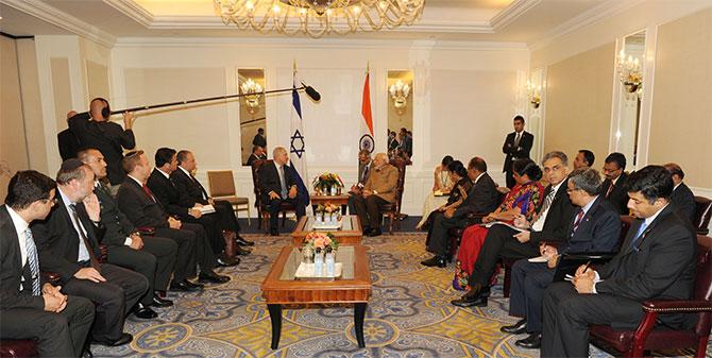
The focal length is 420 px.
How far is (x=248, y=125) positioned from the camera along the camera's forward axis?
320 inches

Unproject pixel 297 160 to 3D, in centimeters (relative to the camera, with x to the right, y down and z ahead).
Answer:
(-106, -32, 762)

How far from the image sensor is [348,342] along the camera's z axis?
3.28m

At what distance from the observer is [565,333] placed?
2533mm

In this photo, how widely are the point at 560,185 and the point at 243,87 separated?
6073 mm

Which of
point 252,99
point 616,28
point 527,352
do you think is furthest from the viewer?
point 252,99

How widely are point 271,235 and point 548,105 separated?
5.38 m

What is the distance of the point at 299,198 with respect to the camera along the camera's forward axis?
23.3 ft

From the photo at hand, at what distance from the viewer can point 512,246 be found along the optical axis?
3.93m

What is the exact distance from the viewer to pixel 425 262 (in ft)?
17.2

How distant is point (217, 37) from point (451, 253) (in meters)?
5.70

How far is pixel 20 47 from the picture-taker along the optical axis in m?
6.55

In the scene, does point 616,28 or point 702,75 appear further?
point 616,28

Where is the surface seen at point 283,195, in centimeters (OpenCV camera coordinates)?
(-122, 29, 714)

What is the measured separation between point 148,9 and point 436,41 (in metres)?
5.12

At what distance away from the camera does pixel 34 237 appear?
114 inches

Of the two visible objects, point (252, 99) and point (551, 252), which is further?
point (252, 99)

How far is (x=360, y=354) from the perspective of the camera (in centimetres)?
311

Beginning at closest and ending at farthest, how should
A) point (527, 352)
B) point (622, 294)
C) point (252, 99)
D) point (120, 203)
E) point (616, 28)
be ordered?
1. point (622, 294)
2. point (527, 352)
3. point (120, 203)
4. point (616, 28)
5. point (252, 99)

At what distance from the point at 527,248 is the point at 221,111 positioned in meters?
6.23

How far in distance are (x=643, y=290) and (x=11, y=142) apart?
26.2 ft

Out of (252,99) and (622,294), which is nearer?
(622,294)

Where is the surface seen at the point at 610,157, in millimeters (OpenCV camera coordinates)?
(2946, -246, 4918)
